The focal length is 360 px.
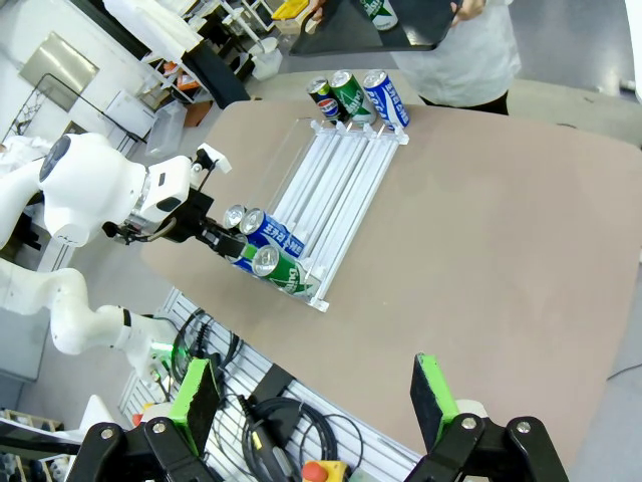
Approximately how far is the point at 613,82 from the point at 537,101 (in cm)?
48.7

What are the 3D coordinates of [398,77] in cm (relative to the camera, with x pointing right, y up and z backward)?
(48.2, 108.1, -208.0)

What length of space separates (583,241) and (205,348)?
92.2 cm

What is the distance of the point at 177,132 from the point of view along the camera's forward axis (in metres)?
3.31

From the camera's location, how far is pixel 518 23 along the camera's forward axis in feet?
5.80

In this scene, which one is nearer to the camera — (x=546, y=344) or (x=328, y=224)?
(x=546, y=344)

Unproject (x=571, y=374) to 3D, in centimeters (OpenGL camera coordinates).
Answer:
(34.0, -16.7, -39.6)

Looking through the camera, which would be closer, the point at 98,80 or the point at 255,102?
the point at 255,102

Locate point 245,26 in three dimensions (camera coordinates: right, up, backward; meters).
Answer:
(-0.670, 1.968, -2.748)

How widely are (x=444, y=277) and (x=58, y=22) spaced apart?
4786 mm

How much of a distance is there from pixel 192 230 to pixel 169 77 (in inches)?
123.75

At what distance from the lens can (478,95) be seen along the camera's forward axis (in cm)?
75.7

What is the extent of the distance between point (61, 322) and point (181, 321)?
0.39 meters

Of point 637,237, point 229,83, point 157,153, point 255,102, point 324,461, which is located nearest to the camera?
point 637,237

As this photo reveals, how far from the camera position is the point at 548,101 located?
1494 mm

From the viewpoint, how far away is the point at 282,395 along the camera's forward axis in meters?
0.78

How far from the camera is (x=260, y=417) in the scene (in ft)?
2.49

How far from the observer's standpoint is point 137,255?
2.88 m

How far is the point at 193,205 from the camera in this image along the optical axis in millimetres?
495

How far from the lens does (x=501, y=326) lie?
18.75 inches

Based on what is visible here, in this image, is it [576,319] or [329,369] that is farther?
[329,369]

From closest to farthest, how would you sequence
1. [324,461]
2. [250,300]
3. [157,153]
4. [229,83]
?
[324,461] < [250,300] < [229,83] < [157,153]

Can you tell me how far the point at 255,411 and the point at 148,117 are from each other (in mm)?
4024
